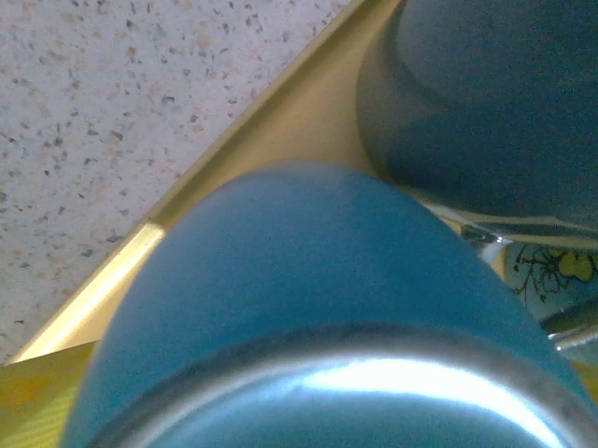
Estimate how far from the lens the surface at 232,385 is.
I'd estimate 0.047 m.
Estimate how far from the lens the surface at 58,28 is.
I'd estimate 0.120 m.
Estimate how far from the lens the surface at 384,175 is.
I'd estimate 0.117 m.
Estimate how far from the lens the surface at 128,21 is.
I'd estimate 0.121 m.
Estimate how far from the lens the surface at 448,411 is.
I'd estimate 0.048 m.
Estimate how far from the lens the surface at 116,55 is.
I'd estimate 0.122 m.
